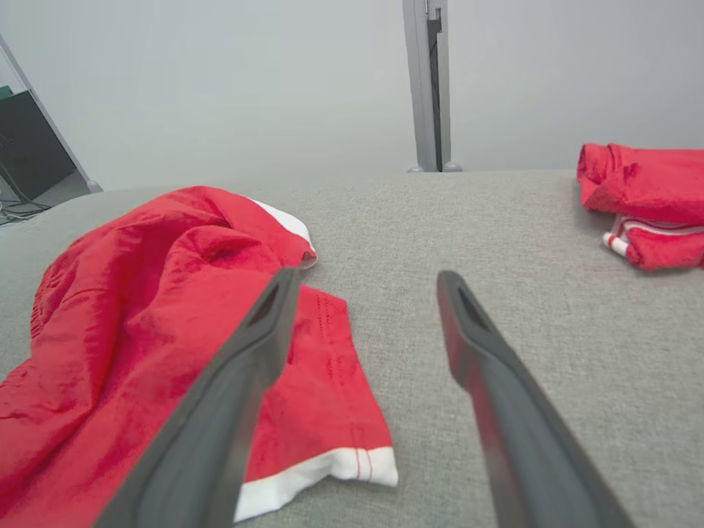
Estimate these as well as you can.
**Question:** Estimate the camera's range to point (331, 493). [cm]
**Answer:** Approximately 16.0 cm.

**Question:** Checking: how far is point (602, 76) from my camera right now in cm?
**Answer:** Approximately 52.4 cm.

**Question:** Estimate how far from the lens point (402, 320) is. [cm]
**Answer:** Approximately 22.3 cm.

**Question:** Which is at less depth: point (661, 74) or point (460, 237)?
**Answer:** Point (460, 237).

